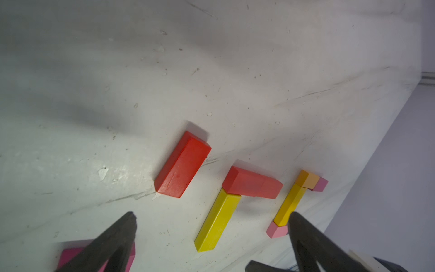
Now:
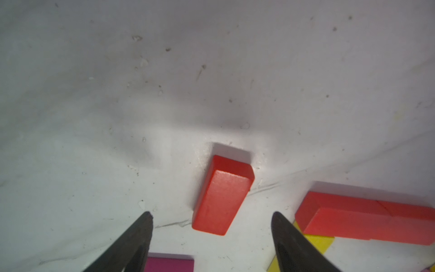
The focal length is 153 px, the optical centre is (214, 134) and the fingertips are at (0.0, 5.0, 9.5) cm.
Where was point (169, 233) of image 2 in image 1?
[121, 206]
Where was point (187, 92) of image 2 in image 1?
[183, 81]
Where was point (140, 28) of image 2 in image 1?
[168, 28]
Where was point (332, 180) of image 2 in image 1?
[243, 159]
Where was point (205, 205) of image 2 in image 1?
[172, 171]
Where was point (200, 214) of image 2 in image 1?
[166, 179]
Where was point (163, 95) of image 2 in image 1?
[165, 76]
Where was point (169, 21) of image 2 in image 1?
[187, 34]
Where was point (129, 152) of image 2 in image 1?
[115, 113]
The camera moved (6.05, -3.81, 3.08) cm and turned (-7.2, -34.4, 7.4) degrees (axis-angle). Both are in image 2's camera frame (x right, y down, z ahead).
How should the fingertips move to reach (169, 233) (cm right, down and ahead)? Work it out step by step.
In image 1: (121, 206)
Lens distortion: small
Corrected for the turn = (121, 206) rotated by (7.2, 34.4, -7.4) degrees = (231, 180)
Parallax in x = 231 - 169 = 62 px
Pixels from centre = 231 - 214 = 17 px
Depth = (focal length * move right - pixels from centre * move ahead) / parallax = (153 * 6.05 - 17 * 3.08) / 62 = (925.65 - 52.36) / 62 = 873.29 / 62 = 14.1 cm
Right of the camera: about -4.1 cm
Down from the camera: about 8.6 cm
From the fingertips = (right, down, depth) - fingertips = (-4.1, 8.6, 14.1) - (0.0, 5.0, 9.5) = (-4.1, 3.6, 4.6) cm
If I closed now, would that point be between the fingertips? no
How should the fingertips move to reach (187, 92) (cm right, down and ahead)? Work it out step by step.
In image 1: (183, 81)
Lens distortion: small
Corrected for the turn = (183, 81) rotated by (7.2, 34.4, -7.4) degrees = (270, 53)
Parallax in x = 270 - 187 = 83 px
Pixels from centre = 270 - 214 = 56 px
Depth = (focal length * move right - pixels from centre * move ahead) / parallax = (153 * 6.05 - 56 * 3.08) / 83 = (925.65 - 172.48) / 83 = 753.17 / 83 = 9.1 cm
Right of the camera: about -1.6 cm
Down from the camera: about -2.3 cm
From the fingertips = (right, down, depth) - fingertips = (-1.6, -2.3, 9.1) - (0.0, 5.0, 9.5) = (-1.6, -7.3, -0.4) cm
If I closed now, would that point be between the fingertips? no
